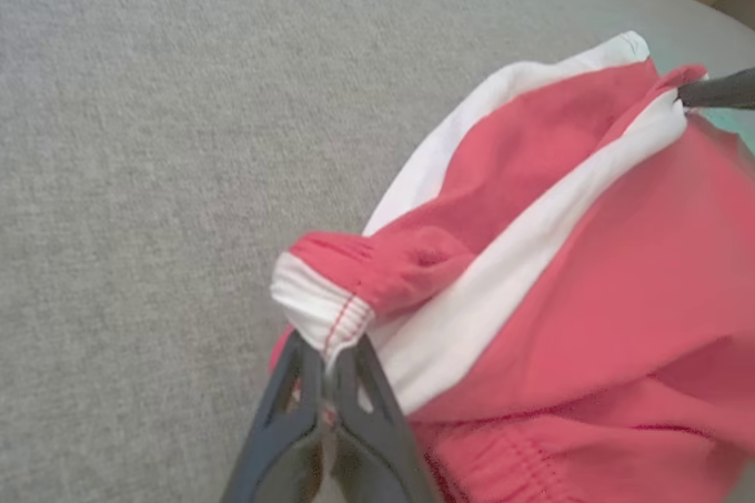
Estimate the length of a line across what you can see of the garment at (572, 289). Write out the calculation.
Physical size ≈ 13.3 cm
Opposite edges: (440, 128), (732, 484)
Size in pixels = √((732 − 440)² + (484 − 128)²) = 460 px
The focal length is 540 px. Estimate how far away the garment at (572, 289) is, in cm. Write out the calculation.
Distance from the camera = focal length × physical size ÷ size in pixels = 540 × 13.3 ÷ 460 = 15.6 cm
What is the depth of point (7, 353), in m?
0.11
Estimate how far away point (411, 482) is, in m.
0.07
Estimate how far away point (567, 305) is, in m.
0.14
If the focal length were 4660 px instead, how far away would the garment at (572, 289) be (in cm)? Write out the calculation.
Distance from the camera = focal length × physical size ÷ size in pixels = 4660 × 13.3 ÷ 460 = 134.7 cm
